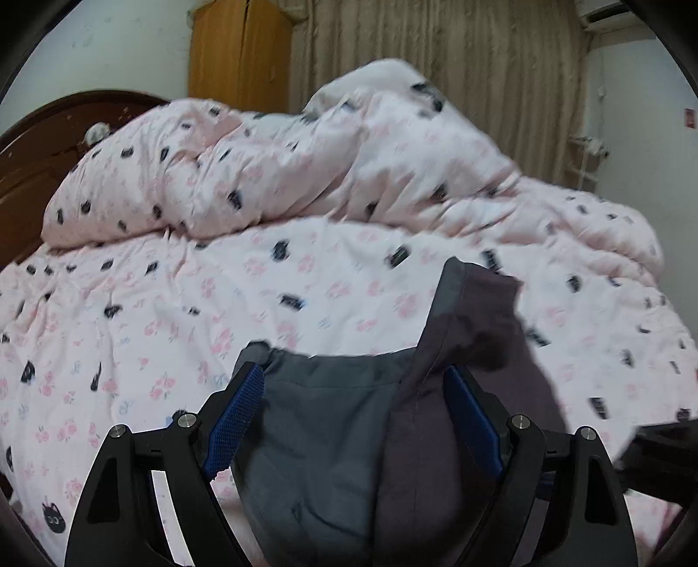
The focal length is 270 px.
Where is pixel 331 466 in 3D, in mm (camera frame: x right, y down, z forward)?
(-7, 70, 93)

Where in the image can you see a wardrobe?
(240,52)

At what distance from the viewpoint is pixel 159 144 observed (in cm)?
35.9

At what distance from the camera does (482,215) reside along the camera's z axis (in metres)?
0.356

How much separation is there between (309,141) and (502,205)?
312mm

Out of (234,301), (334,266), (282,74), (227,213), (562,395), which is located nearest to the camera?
(562,395)

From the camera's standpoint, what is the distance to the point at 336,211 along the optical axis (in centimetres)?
40.1

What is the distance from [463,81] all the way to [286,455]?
7.065 feet

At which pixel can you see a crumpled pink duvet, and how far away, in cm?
[306, 166], 34.5 cm

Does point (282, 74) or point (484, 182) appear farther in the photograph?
point (282, 74)

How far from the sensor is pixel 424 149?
32.0 centimetres

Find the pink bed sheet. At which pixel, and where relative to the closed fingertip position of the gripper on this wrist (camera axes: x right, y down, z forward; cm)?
(153, 327), offset (-22.0, 0.3, 10.9)

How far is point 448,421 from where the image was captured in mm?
92

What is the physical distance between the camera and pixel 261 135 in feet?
2.391

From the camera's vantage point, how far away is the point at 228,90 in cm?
108.4

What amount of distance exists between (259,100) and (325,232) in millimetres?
1573

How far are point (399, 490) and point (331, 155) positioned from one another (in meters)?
0.393

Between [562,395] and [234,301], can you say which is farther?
[234,301]

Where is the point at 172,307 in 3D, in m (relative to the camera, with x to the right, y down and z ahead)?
(-0.206, 0.016, 0.263)

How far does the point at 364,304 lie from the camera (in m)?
0.280

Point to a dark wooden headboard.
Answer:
(26,157)
